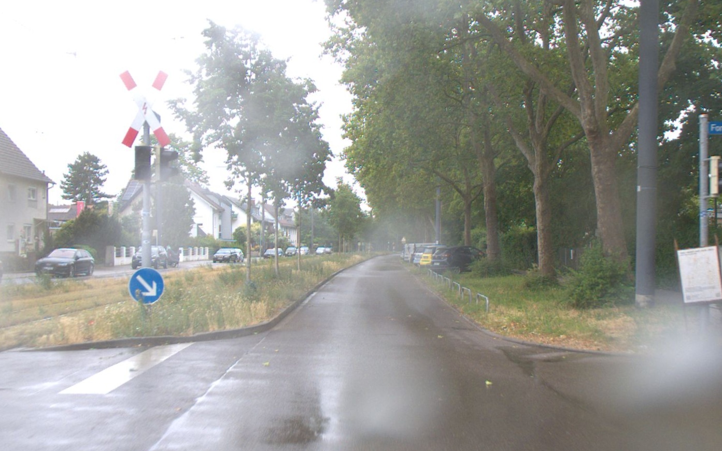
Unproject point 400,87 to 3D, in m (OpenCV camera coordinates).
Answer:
(1.51, -5.02, 31.95)

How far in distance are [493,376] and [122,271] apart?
6790mm

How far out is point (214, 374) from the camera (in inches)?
560

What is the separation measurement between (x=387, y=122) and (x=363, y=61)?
604cm

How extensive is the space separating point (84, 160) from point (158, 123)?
135cm

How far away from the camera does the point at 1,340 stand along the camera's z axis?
13922mm

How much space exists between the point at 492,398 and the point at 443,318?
11019 millimetres

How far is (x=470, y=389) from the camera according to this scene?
9349mm

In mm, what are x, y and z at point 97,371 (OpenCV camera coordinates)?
(-4322, 2286, 13775)

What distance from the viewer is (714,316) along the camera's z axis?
1556cm

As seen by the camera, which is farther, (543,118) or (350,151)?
(350,151)

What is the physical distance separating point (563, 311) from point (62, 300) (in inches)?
564

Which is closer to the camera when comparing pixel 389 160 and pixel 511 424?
pixel 511 424

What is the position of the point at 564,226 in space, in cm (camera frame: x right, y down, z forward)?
(1001, 2, 4098)

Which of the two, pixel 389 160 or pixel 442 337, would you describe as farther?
pixel 389 160

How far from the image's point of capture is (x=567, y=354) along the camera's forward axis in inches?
519

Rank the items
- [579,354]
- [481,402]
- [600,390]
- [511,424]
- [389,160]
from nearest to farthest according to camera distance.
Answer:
[511,424], [481,402], [600,390], [579,354], [389,160]

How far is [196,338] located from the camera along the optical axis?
13.9 m

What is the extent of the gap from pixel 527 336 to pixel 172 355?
6642 mm

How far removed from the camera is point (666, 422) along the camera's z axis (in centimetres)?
744

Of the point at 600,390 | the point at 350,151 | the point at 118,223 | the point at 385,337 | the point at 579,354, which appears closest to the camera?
the point at 600,390

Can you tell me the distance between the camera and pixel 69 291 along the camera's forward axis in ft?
93.6

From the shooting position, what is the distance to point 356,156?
167 feet
